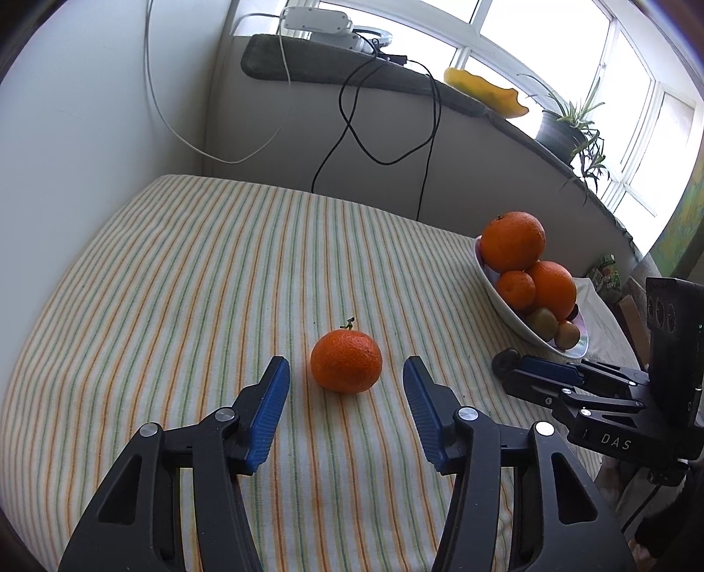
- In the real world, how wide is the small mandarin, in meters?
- 0.037 m wide.
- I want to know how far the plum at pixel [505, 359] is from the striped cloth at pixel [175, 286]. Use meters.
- The distance is about 0.242 m.
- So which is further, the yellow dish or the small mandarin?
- That's the yellow dish.
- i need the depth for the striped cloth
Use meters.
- Maybe 0.155 m.
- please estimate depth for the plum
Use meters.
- 0.176 m from the camera.
